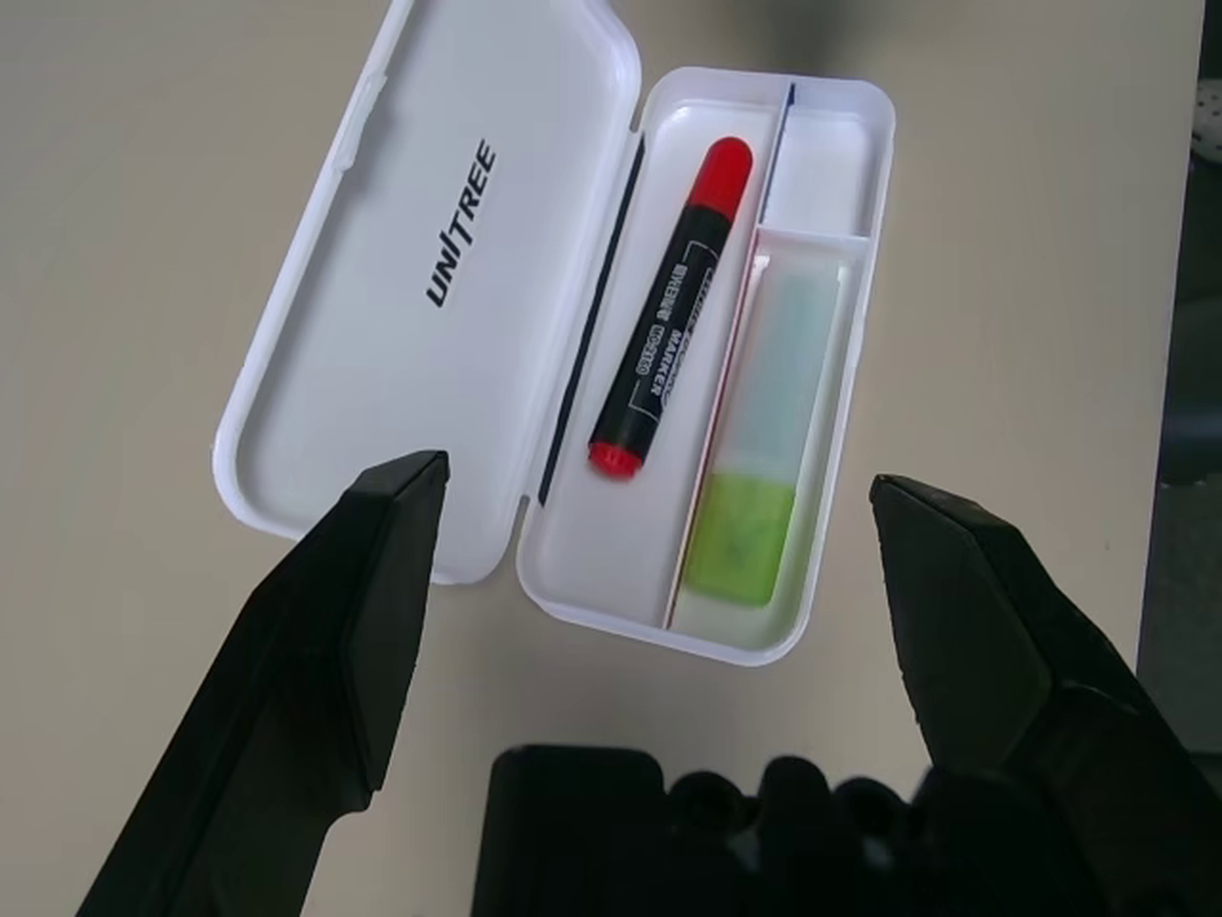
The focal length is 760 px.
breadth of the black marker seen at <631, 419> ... 1.7 cm
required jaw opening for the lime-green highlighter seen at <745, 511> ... 2.7 cm
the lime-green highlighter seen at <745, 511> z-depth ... 21.6 cm
